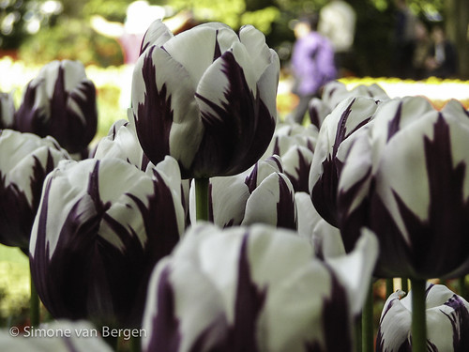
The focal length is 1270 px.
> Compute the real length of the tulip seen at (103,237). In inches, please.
3 in.
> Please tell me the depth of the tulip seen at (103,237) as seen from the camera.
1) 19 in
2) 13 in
1)
